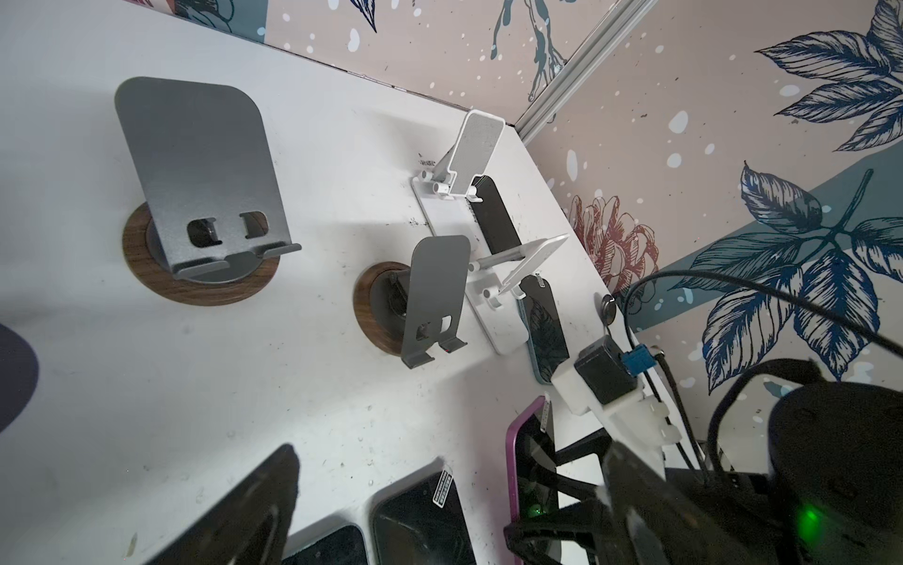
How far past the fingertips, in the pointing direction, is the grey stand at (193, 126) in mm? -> 137
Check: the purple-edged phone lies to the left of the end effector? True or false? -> false
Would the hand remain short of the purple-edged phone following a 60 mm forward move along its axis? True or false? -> true
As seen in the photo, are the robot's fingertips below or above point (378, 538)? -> above
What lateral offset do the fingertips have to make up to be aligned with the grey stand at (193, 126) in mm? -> 144 left
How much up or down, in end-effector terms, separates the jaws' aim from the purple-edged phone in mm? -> 159 down
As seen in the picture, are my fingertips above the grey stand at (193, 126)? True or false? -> false
